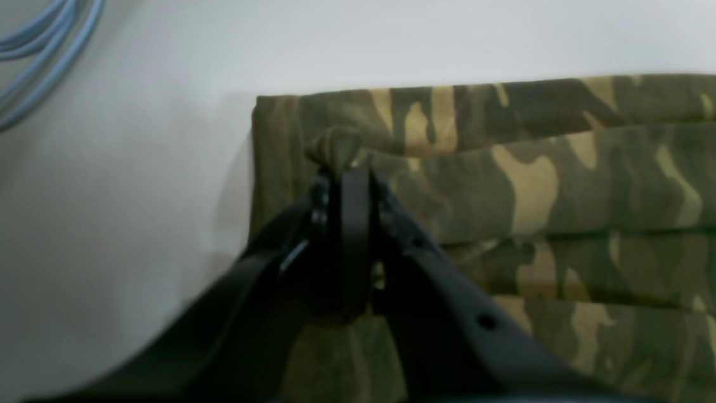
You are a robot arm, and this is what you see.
Range to the point at column 14, row 315?
1: 9.5 inches 2: 19.6 inches 3: 13.6 inches 4: 6.6 inches
4
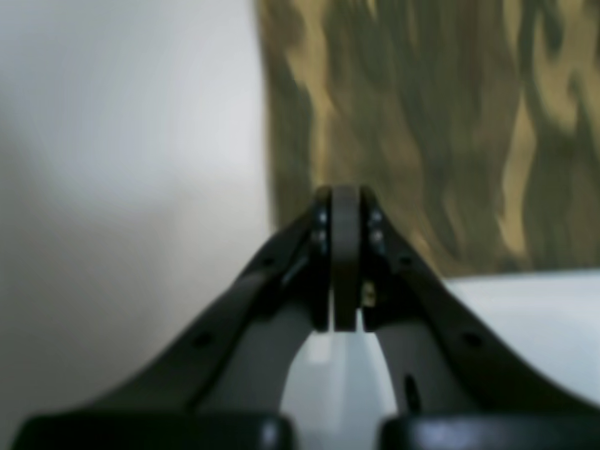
Range to the point at column 127, row 189?
1: 18.9 inches 2: 6.4 inches 3: 3.7 inches 4: 11.0 inches
2
